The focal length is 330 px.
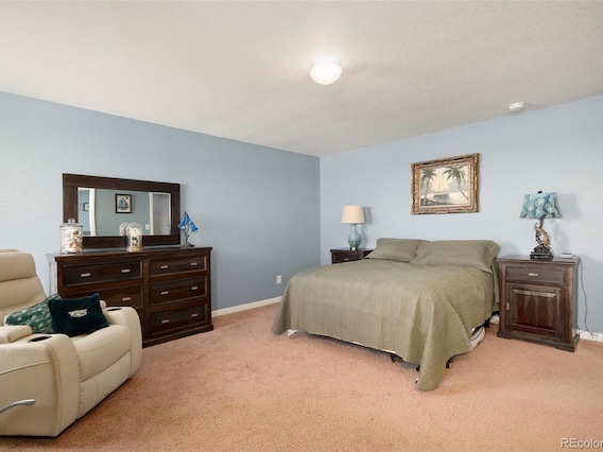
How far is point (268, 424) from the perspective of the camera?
1.86m

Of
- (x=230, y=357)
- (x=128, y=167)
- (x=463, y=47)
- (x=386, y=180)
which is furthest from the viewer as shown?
(x=386, y=180)

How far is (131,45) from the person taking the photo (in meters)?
2.08

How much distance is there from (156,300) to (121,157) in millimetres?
1572

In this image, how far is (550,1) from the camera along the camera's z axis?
179 cm

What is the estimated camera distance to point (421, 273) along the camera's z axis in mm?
3033

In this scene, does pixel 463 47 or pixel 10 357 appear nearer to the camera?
pixel 10 357

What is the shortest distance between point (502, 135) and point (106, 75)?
401 centimetres

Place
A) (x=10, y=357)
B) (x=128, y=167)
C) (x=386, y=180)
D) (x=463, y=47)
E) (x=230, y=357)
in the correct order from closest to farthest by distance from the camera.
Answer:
1. (x=10, y=357)
2. (x=463, y=47)
3. (x=230, y=357)
4. (x=128, y=167)
5. (x=386, y=180)

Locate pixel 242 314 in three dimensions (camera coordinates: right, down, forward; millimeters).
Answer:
(-781, 1170, 4263)

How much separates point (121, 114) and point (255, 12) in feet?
7.39

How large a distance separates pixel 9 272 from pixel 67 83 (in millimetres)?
1551

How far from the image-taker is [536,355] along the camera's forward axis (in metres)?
2.85

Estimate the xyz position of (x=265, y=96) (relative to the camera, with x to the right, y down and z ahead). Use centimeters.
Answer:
(-33, -119, 296)

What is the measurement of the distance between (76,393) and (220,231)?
2.64 metres

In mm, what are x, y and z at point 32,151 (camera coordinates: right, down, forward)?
(-2459, -684, 2880)

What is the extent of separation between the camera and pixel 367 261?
12.9 feet

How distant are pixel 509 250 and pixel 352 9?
3180 mm

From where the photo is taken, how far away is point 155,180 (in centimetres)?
367

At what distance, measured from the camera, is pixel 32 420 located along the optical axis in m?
1.63

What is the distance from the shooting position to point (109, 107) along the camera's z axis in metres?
3.15

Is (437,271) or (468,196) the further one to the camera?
(468,196)
